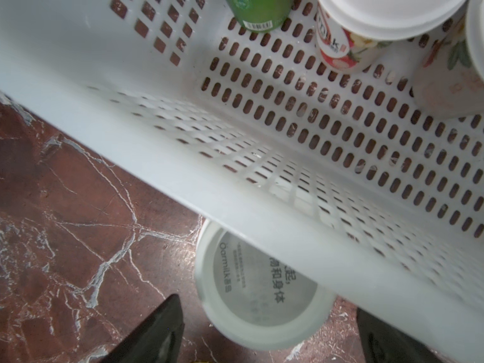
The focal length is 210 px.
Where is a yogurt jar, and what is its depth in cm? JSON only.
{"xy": [252, 284], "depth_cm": 10.6}
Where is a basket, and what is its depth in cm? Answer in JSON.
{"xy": [265, 210], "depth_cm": 6.6}
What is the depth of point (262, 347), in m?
0.10
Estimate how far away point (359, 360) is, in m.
0.17
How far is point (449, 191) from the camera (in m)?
0.15
